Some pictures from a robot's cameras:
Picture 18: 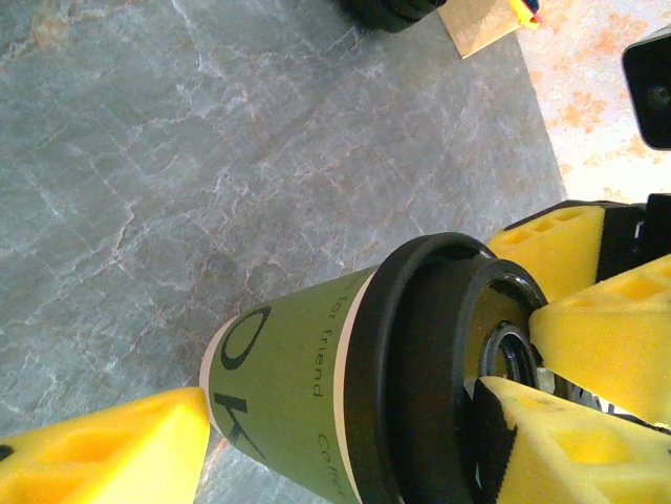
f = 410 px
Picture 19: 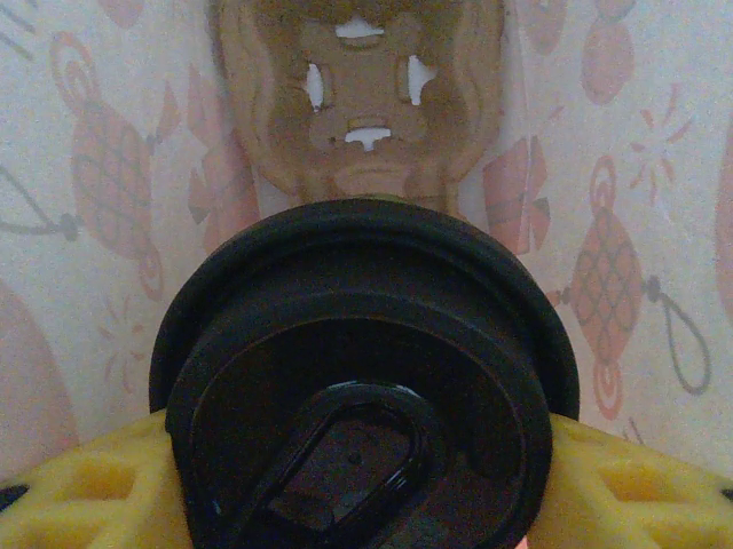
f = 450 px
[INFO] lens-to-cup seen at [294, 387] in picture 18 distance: 108 mm
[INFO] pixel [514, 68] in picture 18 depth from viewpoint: 511 mm
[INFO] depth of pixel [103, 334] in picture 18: 151 mm
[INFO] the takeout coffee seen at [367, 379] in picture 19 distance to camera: 74 mm
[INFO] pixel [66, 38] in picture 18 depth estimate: 160 mm
